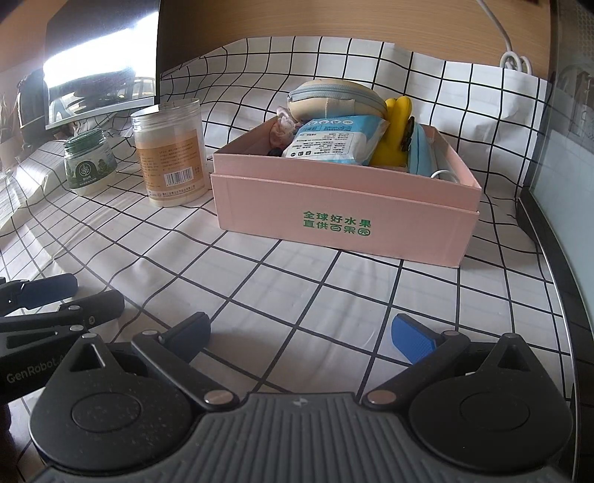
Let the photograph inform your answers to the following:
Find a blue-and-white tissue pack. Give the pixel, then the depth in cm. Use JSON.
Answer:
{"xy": [334, 143], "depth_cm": 19.7}

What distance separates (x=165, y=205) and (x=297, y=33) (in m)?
0.33

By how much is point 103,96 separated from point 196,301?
1.770ft

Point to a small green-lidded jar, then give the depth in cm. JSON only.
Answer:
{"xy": [87, 164], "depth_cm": 28.6}

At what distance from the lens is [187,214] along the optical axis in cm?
25.4

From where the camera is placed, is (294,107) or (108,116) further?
(108,116)

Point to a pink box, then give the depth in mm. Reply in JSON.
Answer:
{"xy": [345, 219], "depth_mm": 193}

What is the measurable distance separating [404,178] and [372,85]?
0.24 meters

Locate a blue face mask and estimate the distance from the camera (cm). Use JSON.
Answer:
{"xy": [421, 152], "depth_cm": 22.5}

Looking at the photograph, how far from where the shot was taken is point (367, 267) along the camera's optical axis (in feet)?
0.65

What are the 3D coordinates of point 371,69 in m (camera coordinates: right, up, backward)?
(0.098, 0.252, -0.306)

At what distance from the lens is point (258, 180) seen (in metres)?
0.19

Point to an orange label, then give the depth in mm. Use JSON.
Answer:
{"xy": [171, 152], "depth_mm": 235}

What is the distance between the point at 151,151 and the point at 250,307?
181 mm

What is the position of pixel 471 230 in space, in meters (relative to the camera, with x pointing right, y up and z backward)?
(0.123, 0.017, -0.169)

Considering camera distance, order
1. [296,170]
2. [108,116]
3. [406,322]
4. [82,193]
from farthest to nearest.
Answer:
[108,116] > [82,193] > [296,170] > [406,322]

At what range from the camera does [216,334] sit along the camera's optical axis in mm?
154

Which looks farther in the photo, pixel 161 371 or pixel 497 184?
pixel 497 184

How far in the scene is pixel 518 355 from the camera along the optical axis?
6.4 centimetres

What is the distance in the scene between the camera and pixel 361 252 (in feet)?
0.69

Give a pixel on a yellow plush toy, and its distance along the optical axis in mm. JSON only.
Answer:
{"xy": [395, 134], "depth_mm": 233}

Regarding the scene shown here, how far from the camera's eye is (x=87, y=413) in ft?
0.13

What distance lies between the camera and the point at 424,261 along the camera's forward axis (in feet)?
0.65
